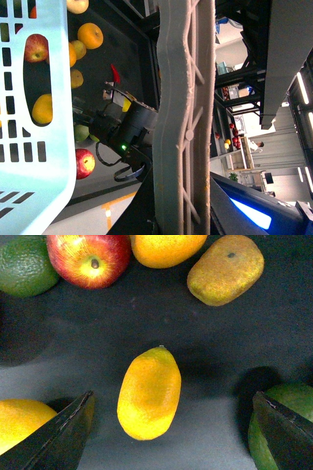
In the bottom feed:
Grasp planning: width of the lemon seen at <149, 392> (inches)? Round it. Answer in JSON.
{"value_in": 2}
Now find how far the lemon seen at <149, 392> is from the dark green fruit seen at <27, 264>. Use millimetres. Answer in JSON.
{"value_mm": 183}
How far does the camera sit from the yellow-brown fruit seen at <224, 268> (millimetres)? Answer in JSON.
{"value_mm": 174}
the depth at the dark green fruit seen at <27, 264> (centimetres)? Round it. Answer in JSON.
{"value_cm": 20}
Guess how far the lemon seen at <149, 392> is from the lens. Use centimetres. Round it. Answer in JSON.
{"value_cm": 16}
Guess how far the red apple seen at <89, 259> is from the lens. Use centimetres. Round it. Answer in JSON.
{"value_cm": 18}
